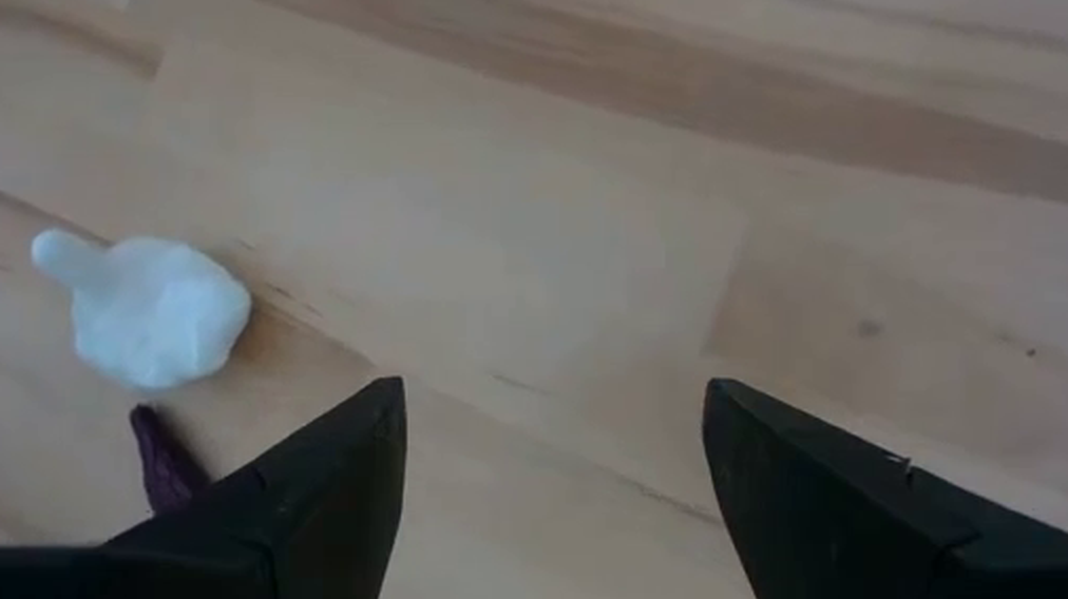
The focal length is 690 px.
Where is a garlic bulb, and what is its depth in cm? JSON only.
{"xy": [144, 311], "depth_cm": 23.0}
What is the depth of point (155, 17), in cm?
28.6
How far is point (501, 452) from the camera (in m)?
0.234
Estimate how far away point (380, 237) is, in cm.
25.1
